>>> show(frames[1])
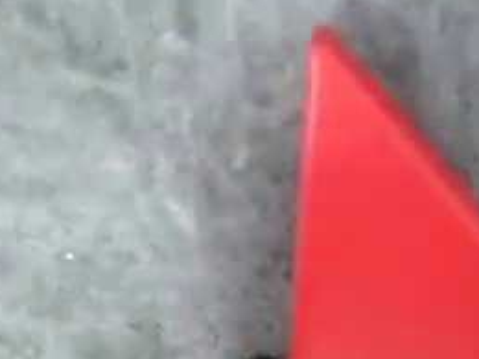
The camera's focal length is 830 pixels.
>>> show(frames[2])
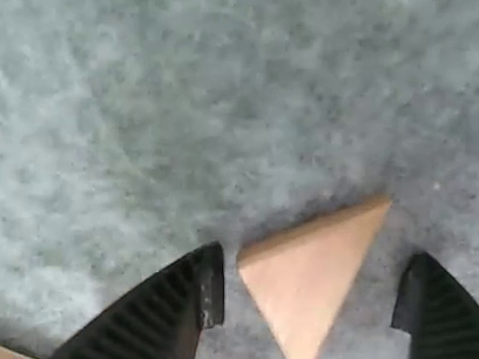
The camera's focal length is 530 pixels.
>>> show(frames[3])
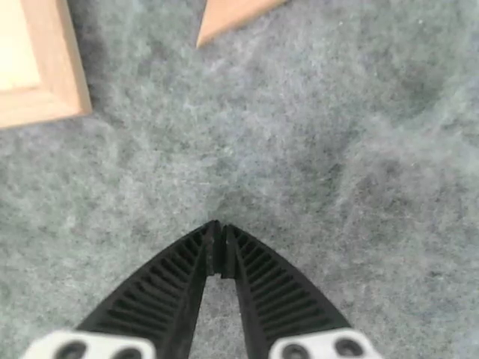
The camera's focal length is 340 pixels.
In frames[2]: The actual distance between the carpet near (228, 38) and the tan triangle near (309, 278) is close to 5.6cm.
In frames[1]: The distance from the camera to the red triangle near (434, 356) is 10.2cm.
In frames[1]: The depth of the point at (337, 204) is 9.7cm.
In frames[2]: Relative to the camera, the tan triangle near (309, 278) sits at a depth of 12.1cm.
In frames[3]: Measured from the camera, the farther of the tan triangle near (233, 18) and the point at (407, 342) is the point at (407, 342).
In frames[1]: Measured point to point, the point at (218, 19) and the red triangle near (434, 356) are 4.9cm apart.
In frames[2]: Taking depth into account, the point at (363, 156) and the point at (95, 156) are 5.9cm apart.
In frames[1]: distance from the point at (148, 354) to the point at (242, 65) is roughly 4.3cm
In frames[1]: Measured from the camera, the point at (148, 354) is 11.4cm away.
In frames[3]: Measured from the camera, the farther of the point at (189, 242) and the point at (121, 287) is the point at (189, 242).
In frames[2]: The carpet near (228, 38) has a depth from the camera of 10.6cm.
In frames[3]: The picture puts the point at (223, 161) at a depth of 11.9cm.
